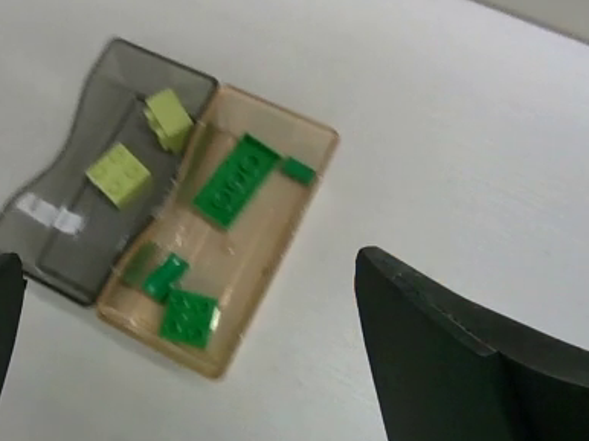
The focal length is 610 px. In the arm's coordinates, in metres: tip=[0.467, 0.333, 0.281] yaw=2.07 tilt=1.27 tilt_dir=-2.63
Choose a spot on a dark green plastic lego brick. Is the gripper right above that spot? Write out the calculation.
Dark green plastic lego brick: pixel (228, 191)
Where the gripper would land: (228, 369)
Error right in the image ≈ 0.003 m
Error up in the image ≈ 0.111 m
Image right, in the arm's axes = (cos(yaw), sin(yaw)) = (cos(2.07), sin(2.07)) = (-0.479, 0.878)
Image up, in the arm's axes = (-sin(yaw), cos(yaw)) = (-0.878, -0.479)
Move = error right * image right + error up * image up = 0.003 * (-0.479, 0.878) + 0.111 * (-0.878, -0.479) = (-0.099, -0.051) m
Goal = tip + move = (0.467, 0.333) + (-0.099, -0.051) = (0.368, 0.282) m
Length of the move = sqrt((-0.099)^2 + (-0.051)^2) = 0.111 m
Lined up (within 0.02 m)? 0.111 >= 0.02, so no
